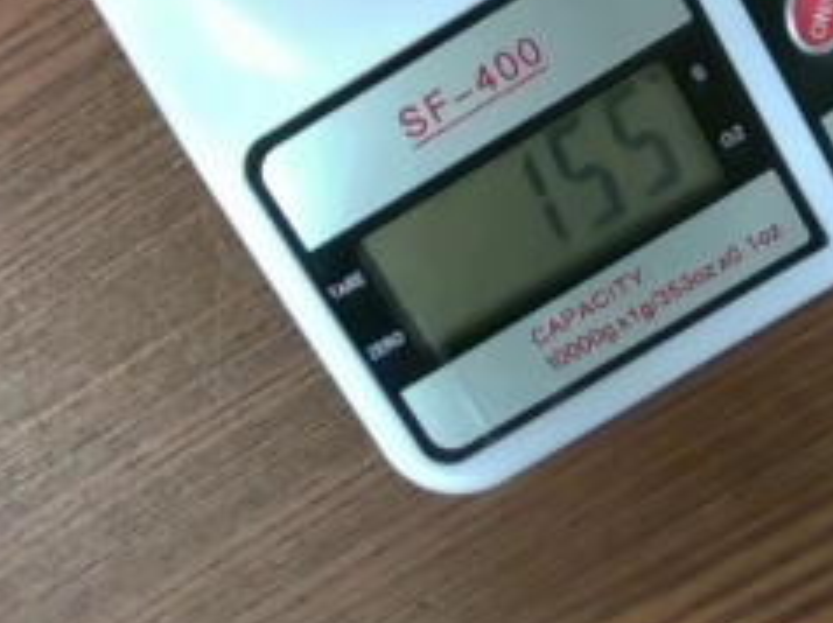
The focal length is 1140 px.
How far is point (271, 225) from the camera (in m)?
0.163
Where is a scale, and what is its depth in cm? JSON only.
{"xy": [579, 110], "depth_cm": 16.2}
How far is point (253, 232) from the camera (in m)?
0.163
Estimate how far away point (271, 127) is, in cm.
16.0
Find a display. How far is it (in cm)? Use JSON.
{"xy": [610, 169], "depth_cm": 16.4}
